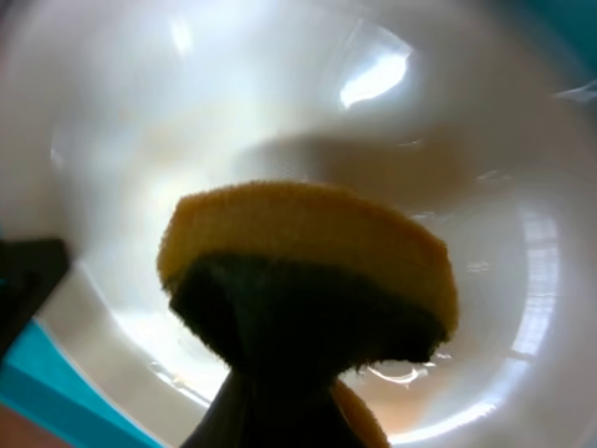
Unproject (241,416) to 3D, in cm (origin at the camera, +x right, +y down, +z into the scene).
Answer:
(-0.9, 3.0, 6.2)

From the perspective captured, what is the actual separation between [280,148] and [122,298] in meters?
0.094

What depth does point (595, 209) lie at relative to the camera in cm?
9.2

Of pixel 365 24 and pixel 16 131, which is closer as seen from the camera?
pixel 365 24

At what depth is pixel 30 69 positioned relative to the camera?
119 mm

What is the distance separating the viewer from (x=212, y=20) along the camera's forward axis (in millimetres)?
97

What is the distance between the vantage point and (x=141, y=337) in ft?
0.531

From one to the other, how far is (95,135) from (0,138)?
41mm

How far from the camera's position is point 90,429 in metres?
0.213

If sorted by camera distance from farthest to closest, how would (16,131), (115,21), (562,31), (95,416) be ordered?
(95,416) → (16,131) → (115,21) → (562,31)

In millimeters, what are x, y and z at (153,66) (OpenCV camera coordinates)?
(-39, -43, 107)

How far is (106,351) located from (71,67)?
11.5 cm

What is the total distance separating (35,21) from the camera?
0.368 ft

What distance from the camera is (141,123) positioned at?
118mm

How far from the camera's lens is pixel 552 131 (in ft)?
0.288

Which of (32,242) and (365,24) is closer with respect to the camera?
(365,24)

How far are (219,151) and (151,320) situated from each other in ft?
0.261
